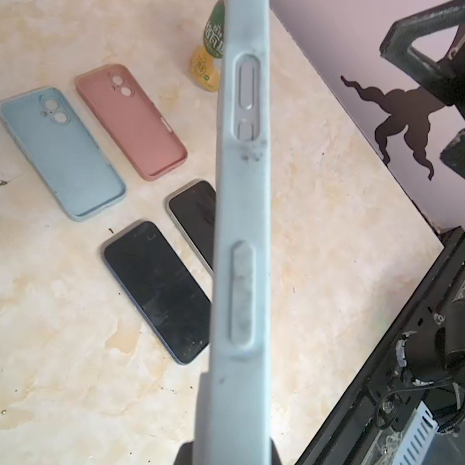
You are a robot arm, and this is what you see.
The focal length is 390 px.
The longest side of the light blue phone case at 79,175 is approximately 152 mm.
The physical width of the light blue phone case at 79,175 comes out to 75 mm.
